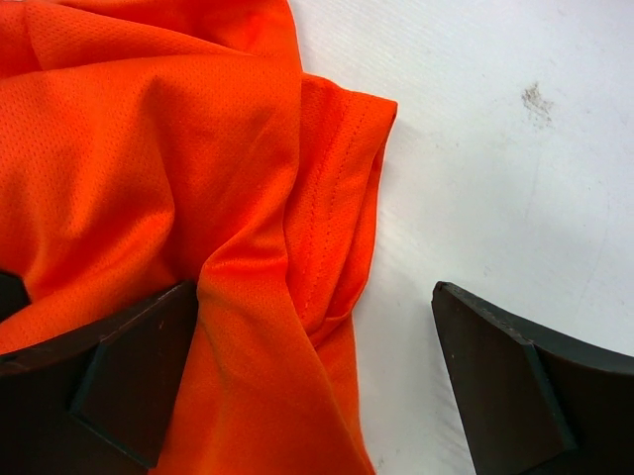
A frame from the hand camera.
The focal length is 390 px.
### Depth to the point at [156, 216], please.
about 4.7 inches

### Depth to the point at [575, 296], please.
about 6.6 inches

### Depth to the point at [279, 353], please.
about 4.8 inches

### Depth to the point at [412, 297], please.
about 6.4 inches

